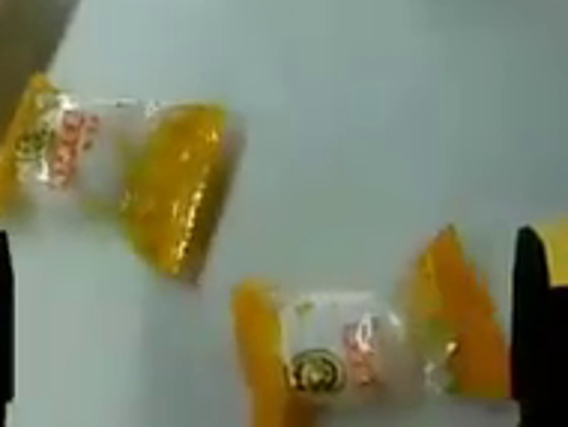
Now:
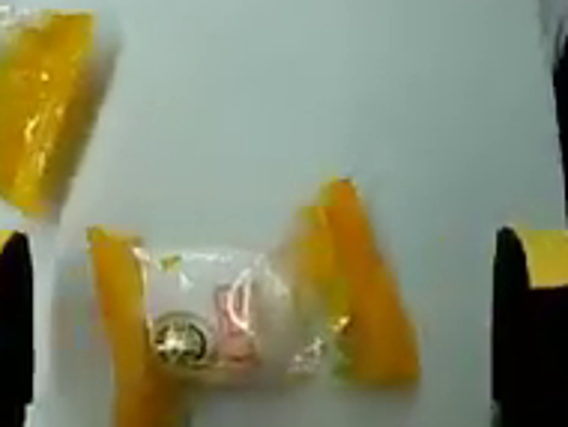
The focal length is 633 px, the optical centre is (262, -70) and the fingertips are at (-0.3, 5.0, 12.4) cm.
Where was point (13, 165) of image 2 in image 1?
[161, 240]
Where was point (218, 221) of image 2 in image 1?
[345, 271]
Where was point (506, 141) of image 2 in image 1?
out of view
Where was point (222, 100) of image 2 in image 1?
[339, 168]
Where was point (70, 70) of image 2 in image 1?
[207, 155]
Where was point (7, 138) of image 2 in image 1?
[155, 218]
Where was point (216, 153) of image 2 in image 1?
[336, 215]
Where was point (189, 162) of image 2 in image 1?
[313, 224]
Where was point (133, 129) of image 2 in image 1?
[261, 200]
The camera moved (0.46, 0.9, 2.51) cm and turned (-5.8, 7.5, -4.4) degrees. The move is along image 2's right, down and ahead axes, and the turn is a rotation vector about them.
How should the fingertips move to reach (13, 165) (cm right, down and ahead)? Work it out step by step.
Match in image 1: (161, 240)
Lens distortion: too large to triangulate
Estimated depth ≈ 13.1 cm
Right of the camera ≈ -5.8 cm
Down from the camera ≈ 5.4 cm
From the fingertips = (right, down, depth) − fingertips = (-5.8, 5.4, 13.1) − (-0.3, 5.0, 12.4) = (-5.5, 0.4, 0.7) cm
Between the fingers? no
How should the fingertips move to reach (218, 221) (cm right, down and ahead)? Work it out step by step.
Match in image 1: (345, 271)
Lens distortion: too large to triangulate
Estimated depth ≈ 14.2 cm
Right of the camera ≈ -1.1 cm
Down from the camera ≈ 7.1 cm
From the fingertips = (right, down, depth) − fingertips = (-1.1, 7.1, 14.2) − (-0.3, 5.0, 12.4) = (-0.8, 2.1, 1.8) cm
Between the fingers? no
